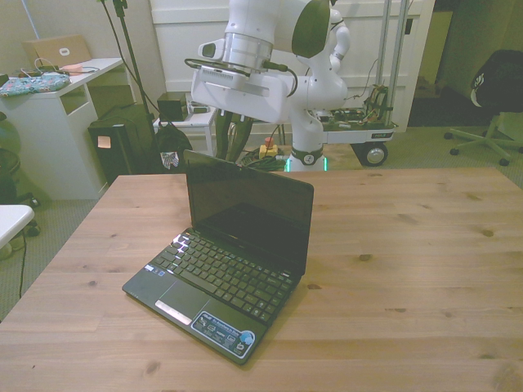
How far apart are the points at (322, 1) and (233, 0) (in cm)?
16.8
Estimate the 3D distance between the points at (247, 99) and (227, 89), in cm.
4.5
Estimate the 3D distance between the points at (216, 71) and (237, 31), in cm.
8.4
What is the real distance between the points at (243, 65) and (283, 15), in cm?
13.2
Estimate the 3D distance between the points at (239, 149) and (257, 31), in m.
0.198
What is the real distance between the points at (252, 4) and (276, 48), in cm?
13.0
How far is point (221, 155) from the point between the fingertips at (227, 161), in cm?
1.7
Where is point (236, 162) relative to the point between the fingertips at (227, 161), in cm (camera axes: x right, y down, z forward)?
1.9, 0.5, -1.3
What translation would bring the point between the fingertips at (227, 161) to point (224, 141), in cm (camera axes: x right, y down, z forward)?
-0.6, -3.7, -0.5
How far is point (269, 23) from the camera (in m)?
0.516
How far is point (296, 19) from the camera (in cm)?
56.3
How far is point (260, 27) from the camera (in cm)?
51.0
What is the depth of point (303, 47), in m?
0.587
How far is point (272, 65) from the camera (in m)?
0.532
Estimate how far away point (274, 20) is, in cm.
52.1
